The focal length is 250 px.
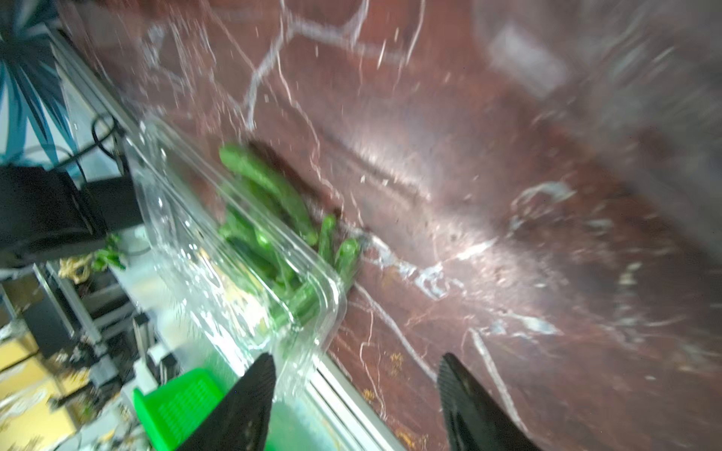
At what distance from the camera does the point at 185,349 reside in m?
0.540

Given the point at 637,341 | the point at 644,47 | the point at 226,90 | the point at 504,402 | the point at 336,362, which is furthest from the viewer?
the point at 336,362

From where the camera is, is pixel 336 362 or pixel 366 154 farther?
pixel 336 362

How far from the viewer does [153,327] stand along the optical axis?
65.3 cm

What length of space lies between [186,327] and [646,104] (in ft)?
2.014

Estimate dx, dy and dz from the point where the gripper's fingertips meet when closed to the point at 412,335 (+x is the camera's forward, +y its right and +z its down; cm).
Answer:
(7.7, 3.9, 2.2)

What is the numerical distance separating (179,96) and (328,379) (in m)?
0.291

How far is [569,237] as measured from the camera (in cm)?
10.6

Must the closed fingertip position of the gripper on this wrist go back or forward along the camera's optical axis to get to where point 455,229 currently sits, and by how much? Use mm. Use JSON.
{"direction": "forward", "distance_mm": 37}

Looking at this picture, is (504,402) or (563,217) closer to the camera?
(563,217)

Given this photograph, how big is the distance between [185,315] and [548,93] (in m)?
0.557

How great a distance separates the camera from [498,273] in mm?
127

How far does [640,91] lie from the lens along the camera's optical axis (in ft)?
0.270

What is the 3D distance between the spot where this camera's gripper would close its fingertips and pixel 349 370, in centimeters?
15.4

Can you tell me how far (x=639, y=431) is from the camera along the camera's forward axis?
11.5 cm

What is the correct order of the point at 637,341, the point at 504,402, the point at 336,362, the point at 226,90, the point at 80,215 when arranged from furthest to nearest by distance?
the point at 80,215
the point at 336,362
the point at 226,90
the point at 504,402
the point at 637,341

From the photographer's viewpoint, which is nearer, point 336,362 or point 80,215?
point 336,362

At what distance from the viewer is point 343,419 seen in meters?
0.255

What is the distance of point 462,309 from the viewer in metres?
0.145

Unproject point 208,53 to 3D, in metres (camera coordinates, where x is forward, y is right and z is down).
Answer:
(0.196, -0.114, -0.121)

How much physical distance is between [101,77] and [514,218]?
492 millimetres

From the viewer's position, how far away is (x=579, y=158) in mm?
96

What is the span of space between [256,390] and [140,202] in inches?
13.45

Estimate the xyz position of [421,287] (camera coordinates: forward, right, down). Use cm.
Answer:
(15.6, 4.1, 3.8)

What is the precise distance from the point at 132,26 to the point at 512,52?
0.334m

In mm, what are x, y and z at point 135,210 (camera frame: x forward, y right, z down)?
(316, -274, -13)

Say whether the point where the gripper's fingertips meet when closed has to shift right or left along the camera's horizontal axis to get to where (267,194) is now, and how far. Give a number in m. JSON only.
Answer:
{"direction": "left", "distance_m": 0.068}
